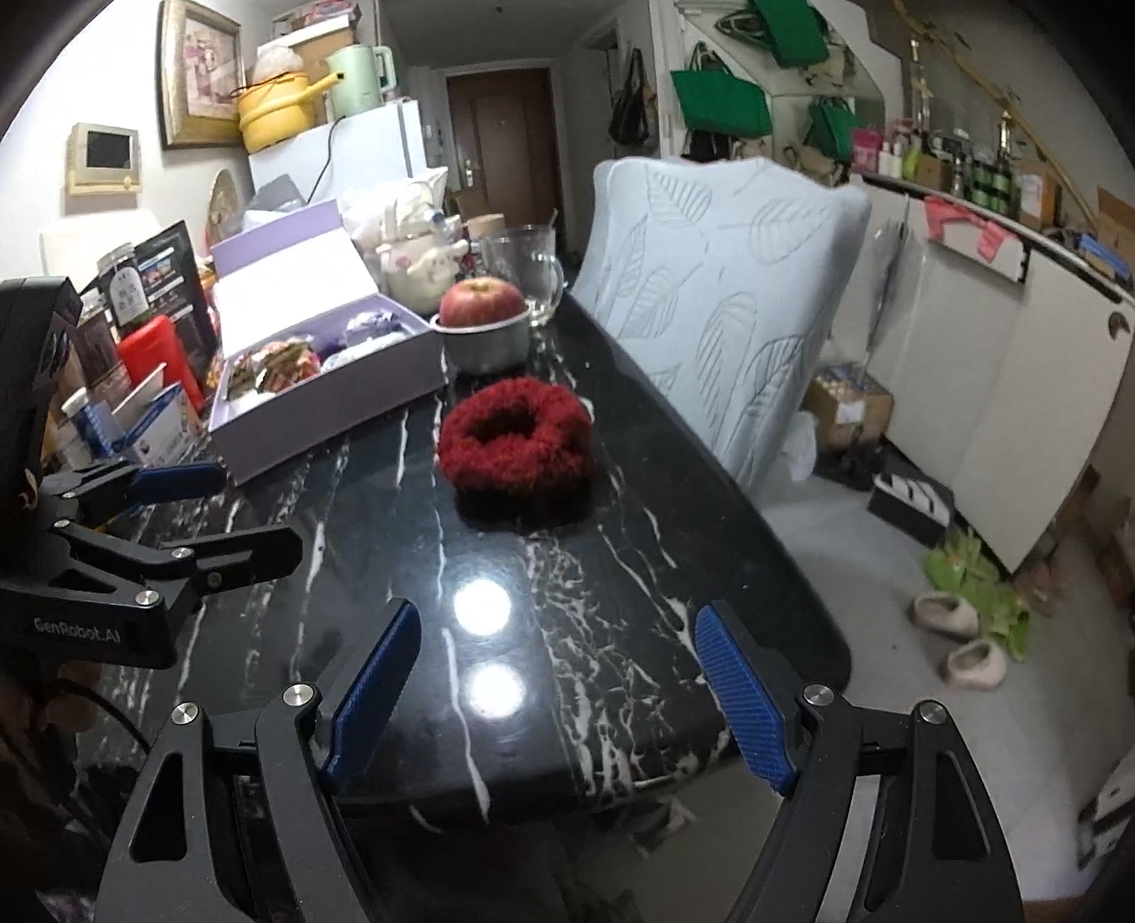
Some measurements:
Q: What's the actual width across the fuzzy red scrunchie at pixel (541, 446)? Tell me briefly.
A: Close to 8.9 cm.
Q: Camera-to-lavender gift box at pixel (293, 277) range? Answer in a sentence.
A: I'd say 48.5 cm.
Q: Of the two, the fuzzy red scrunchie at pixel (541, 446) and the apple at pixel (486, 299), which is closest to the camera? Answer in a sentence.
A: The fuzzy red scrunchie is closer to the camera.
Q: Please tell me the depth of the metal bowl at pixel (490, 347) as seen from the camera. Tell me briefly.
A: 35.7 cm or so.
